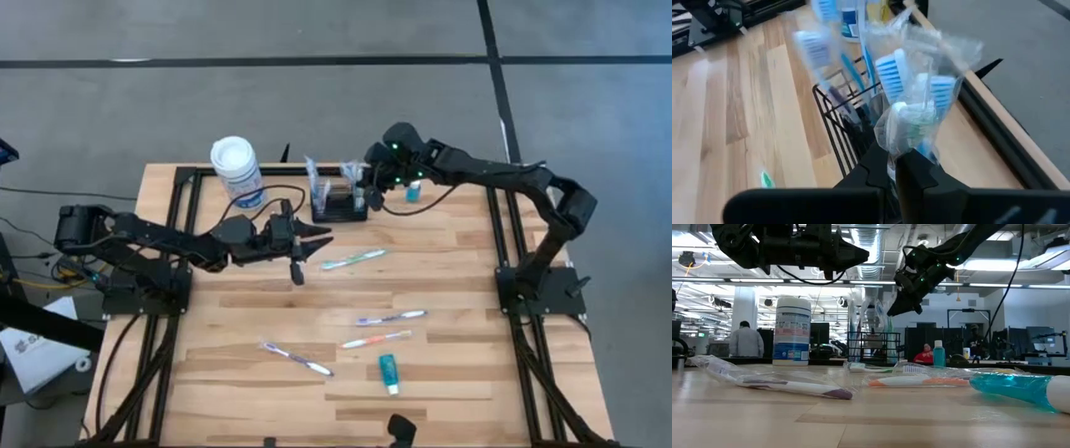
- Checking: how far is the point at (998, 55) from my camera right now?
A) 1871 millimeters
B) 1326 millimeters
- B
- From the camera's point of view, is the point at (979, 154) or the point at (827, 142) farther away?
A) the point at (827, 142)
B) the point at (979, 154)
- A
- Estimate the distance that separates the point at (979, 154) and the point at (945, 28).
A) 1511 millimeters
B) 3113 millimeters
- A
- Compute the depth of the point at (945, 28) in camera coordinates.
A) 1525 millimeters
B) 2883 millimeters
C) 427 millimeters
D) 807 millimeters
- A
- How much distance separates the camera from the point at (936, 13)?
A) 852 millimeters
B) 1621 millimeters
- B
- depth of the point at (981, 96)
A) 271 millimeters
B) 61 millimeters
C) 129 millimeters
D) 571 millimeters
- A
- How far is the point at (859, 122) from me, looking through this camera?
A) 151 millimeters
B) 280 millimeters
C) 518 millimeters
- B
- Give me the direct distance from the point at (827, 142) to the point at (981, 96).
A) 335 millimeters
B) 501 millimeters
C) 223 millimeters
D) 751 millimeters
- C
